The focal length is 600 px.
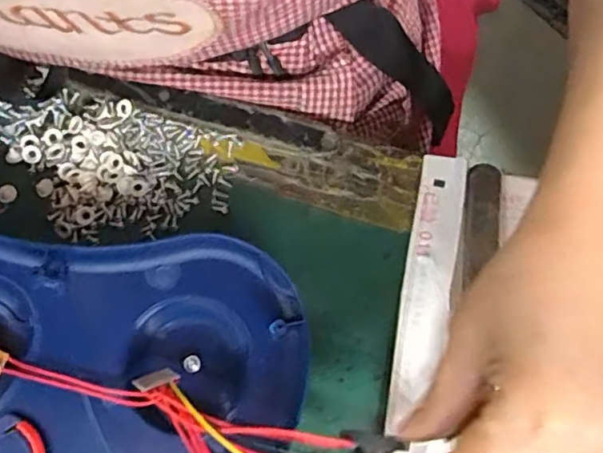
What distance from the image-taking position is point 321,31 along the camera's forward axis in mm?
340

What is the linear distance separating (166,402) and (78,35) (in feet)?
0.525

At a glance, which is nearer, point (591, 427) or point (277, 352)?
point (591, 427)

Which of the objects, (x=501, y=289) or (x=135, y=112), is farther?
(x=135, y=112)

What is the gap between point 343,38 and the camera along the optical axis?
34.3cm

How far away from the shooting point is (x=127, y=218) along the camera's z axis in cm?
31.9

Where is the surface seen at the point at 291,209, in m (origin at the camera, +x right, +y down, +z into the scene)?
(-0.005, -0.010, 0.323)

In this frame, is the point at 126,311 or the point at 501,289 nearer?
the point at 501,289

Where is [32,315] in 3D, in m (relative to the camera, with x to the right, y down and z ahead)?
(-0.123, 0.039, 0.275)

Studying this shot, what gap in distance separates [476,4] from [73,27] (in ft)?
1.417

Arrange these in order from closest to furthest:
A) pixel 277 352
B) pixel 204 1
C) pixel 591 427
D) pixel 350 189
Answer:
1. pixel 591 427
2. pixel 204 1
3. pixel 277 352
4. pixel 350 189

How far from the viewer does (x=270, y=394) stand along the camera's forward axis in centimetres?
26.9

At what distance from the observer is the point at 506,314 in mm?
218

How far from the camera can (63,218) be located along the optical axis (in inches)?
12.40

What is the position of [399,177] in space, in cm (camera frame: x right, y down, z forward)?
(5.3, -2.8, 32.6)

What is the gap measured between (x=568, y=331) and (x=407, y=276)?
0.114 meters

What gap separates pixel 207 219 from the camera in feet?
1.047

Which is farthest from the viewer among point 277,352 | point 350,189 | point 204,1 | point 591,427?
point 350,189

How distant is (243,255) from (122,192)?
8.5cm

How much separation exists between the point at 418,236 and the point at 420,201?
0.019 metres

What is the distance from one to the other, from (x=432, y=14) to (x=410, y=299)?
210mm

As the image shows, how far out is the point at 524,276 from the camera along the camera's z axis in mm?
220

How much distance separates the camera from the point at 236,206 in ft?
1.054
